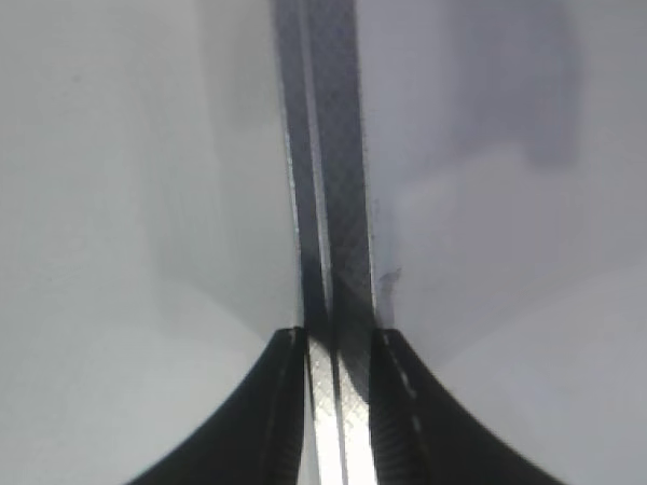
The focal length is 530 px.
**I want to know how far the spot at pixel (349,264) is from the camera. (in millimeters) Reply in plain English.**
From the viewpoint of this photo, the spot at pixel (349,264) is 128 mm away.

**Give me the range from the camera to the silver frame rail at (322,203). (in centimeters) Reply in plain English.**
The z-distance from the camera to the silver frame rail at (322,203) is 12 cm.

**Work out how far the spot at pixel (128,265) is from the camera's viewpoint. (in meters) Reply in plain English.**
In this image, the depth of the spot at pixel (128,265) is roughly 0.13 m.

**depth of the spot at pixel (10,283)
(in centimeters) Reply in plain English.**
Seen from the camera, the spot at pixel (10,283) lies at a depth of 12 cm.

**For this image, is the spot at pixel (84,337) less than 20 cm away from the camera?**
yep

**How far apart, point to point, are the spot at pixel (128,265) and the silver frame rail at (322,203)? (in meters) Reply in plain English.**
Between the spot at pixel (128,265) and the silver frame rail at (322,203), the distance is 0.05 m.

